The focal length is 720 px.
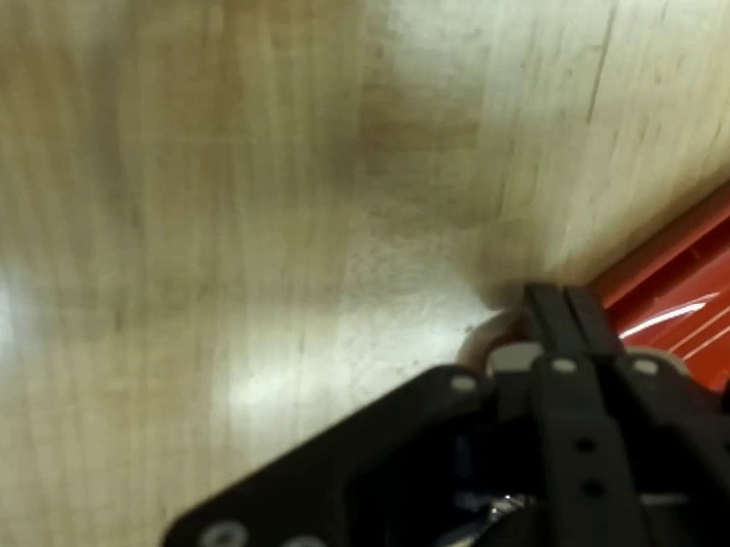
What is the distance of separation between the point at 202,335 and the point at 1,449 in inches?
2.08

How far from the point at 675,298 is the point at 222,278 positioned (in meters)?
0.112

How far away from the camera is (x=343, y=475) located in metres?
0.098

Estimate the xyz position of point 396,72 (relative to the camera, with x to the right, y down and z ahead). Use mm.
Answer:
(7, -41, 146)

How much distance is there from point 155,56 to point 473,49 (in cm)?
6.2

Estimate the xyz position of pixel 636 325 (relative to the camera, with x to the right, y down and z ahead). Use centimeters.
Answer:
(7.0, 1.4, 18.0)

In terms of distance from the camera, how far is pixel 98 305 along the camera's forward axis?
161 mm

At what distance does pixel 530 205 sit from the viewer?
168 millimetres

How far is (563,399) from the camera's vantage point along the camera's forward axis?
0.371 feet

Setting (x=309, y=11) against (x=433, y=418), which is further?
(x=309, y=11)

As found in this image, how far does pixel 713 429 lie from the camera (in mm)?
97

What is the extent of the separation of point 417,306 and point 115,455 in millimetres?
82

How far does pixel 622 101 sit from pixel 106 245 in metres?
0.116

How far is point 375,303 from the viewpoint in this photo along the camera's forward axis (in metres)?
0.174

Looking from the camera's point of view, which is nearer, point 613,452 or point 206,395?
point 613,452

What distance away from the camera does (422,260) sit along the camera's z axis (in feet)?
0.560

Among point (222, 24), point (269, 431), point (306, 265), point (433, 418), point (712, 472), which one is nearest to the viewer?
point (712, 472)

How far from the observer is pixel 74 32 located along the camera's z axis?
0.437ft

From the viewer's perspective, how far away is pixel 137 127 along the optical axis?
14.3cm

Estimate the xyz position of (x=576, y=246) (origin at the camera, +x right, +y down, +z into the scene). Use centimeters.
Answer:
(5.3, -0.7, 17.7)

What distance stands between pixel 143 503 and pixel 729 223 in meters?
0.165

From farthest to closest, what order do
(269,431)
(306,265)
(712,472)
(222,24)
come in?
(269,431)
(306,265)
(222,24)
(712,472)

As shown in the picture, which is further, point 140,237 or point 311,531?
point 140,237
